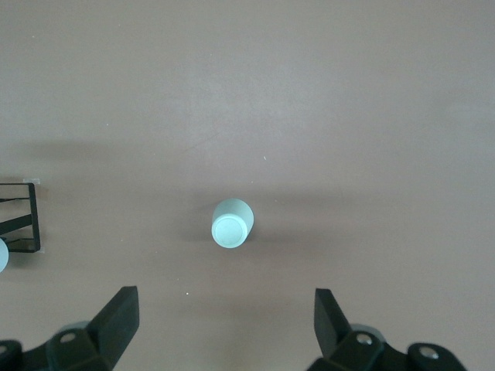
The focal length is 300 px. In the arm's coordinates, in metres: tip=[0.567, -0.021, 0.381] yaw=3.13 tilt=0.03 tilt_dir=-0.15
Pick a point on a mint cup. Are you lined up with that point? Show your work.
Mint cup: pixel (231, 224)
Where the gripper would land: (247, 195)
Error right in the image ≈ -0.024 m
Error up in the image ≈ -0.033 m
Image right, in the arm's axes = (cos(yaw), sin(yaw)) = (cos(3.13), sin(3.13)) = (-1.000, 0.012)
Image up, in the arm's axes = (-sin(yaw), cos(yaw)) = (-0.012, -1.000)
Move = error right × image right + error up × image up = -0.024 × (-1.000, 0.012) + (-0.033) × (-0.012, -1.000) = (0.024, 0.033) m
New position = tip + move = (0.567, -0.021) + (0.024, 0.033) = (0.591, 0.012) m
Distance to move = √(0.024² + 0.033²) = 0.041 m
Lined up (within 0.02 m)? 0.041 ≥ 0.02, so no
